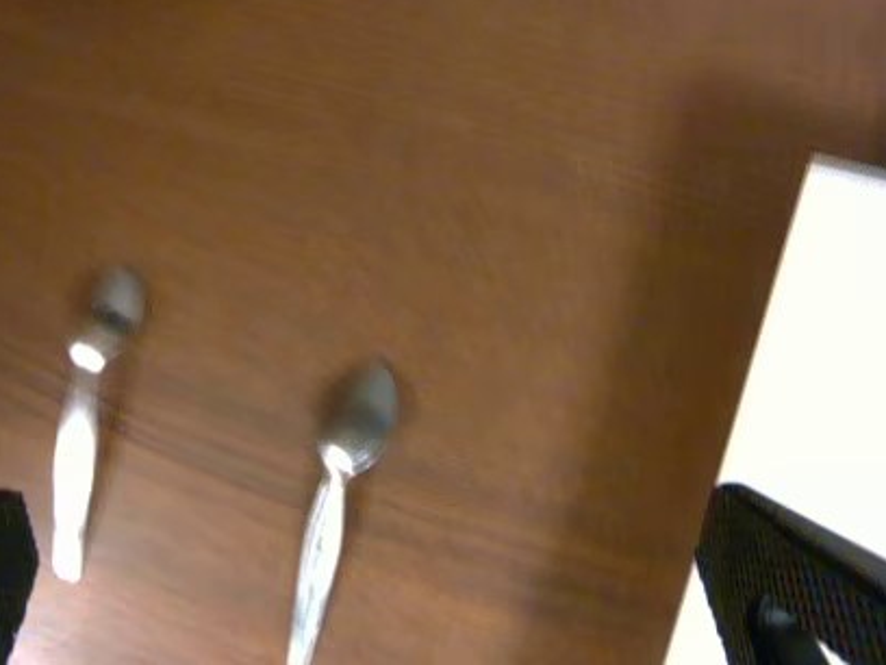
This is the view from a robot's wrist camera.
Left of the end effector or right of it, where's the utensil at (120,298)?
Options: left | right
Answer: left
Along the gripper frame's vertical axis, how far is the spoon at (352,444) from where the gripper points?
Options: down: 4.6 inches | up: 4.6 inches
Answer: down: 4.6 inches
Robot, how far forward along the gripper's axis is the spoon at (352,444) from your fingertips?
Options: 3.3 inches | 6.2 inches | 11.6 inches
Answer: 6.2 inches
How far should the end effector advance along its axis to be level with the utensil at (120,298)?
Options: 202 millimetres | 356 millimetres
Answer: 202 millimetres
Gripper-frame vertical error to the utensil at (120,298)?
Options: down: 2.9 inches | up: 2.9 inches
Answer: down: 2.9 inches
